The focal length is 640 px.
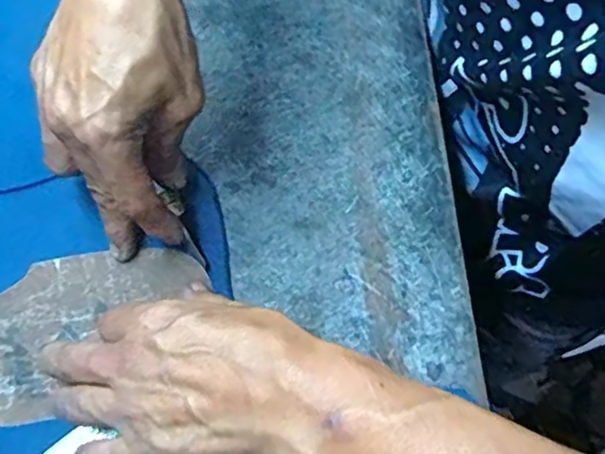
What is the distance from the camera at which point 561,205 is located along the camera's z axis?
35.7 cm

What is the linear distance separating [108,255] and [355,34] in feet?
0.725

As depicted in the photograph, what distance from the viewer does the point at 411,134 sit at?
1.356ft

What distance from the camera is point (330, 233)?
389 millimetres

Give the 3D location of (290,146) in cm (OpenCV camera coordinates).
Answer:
(-0.7, -5.1, 40.9)

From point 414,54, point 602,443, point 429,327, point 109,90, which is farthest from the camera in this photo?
point 602,443

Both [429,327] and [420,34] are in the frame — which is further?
[420,34]

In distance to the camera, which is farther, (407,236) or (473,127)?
(473,127)

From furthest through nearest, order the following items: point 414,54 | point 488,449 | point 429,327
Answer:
point 414,54, point 429,327, point 488,449

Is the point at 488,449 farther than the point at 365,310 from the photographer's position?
No

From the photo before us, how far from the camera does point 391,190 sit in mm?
402

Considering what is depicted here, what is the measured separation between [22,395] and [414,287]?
0.227 metres

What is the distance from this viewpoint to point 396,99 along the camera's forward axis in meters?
0.423

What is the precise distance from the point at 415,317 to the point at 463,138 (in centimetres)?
15.2

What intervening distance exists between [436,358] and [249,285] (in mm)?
114

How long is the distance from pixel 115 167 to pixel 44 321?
0.365 feet

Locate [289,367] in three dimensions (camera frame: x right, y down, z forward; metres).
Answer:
(-0.005, 0.055, 0.250)

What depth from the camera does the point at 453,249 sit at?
390mm

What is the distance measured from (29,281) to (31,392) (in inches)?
2.49

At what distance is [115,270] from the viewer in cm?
36.9

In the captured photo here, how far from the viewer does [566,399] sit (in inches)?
53.12

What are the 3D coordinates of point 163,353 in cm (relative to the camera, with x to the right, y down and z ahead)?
(-6.0, 5.5, 27.4)

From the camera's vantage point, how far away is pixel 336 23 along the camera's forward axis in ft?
1.449
